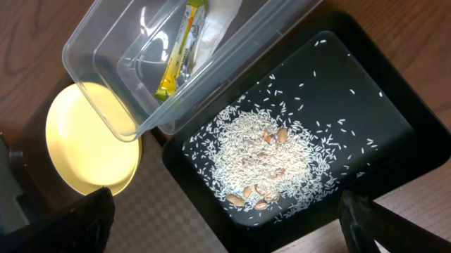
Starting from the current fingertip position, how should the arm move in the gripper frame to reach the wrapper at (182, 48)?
5.1cm left / 4.1cm up / 21.6cm forward.
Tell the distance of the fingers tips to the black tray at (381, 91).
24.5cm.
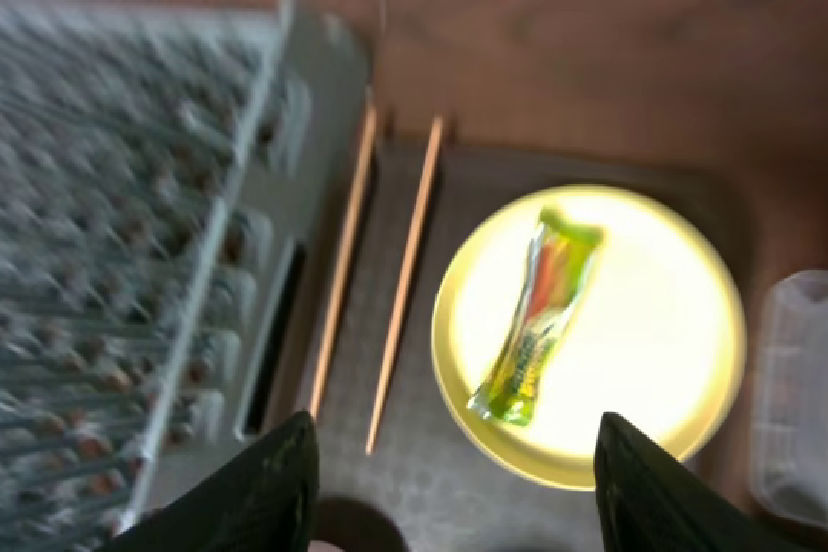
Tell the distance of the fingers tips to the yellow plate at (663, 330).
25.0cm.
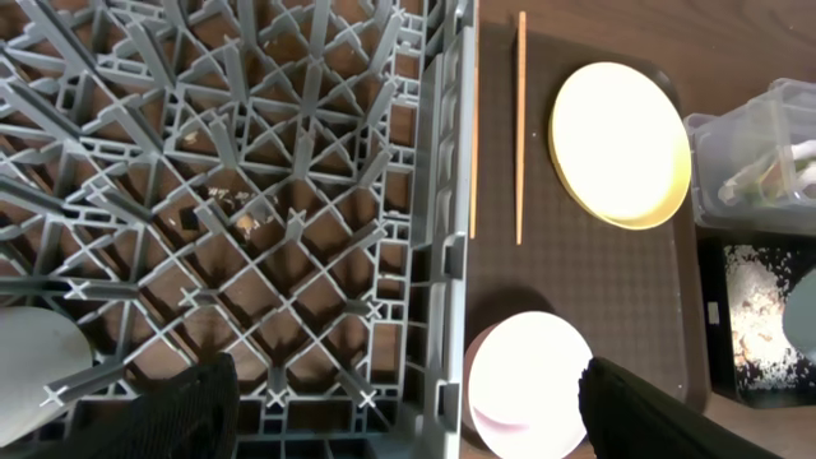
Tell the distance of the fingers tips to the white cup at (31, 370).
23.5cm.
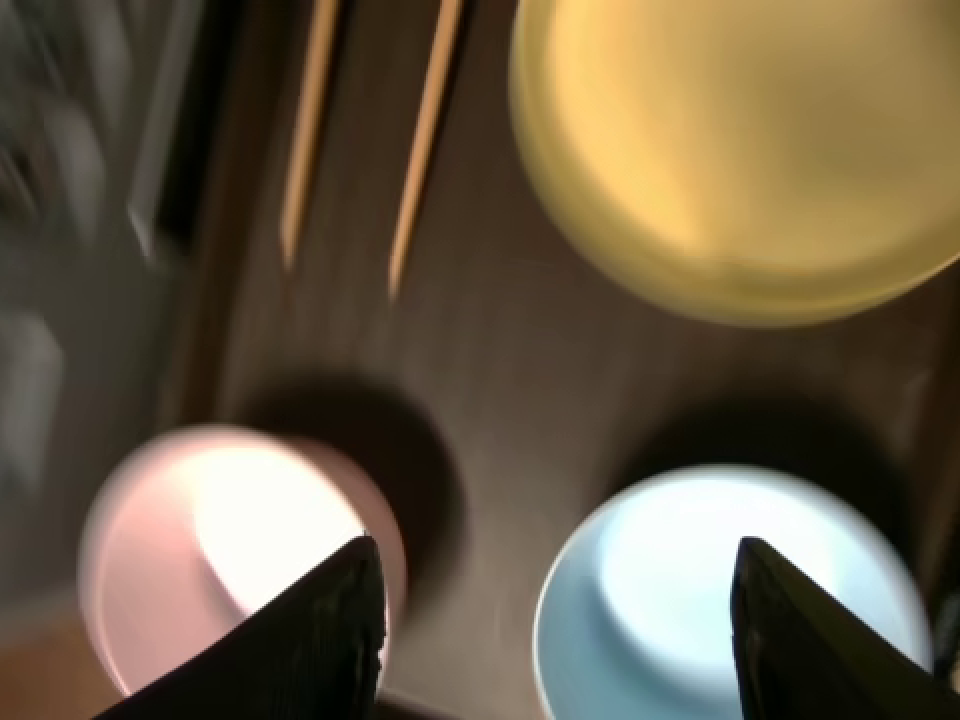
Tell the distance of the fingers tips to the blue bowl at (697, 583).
17.0cm.
